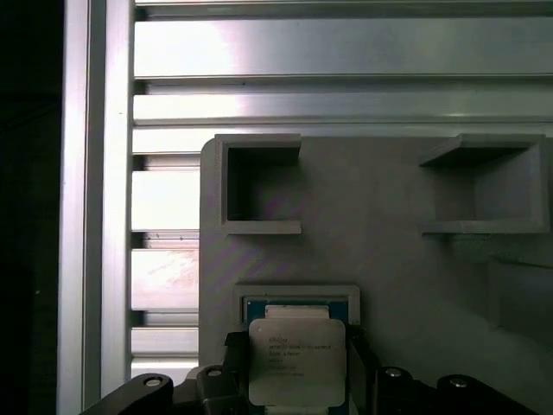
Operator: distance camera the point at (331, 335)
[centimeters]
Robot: ~14.9 centimeters.
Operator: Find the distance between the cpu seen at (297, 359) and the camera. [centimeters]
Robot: ~14.9 centimeters.
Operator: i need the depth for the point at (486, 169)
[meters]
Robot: ~0.156 meters.
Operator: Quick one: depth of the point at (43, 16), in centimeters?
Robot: ~103.8 centimeters.
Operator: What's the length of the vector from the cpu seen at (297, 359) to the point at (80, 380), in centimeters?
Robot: ~11.2 centimeters.
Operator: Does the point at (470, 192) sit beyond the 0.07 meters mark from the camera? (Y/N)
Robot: Y.
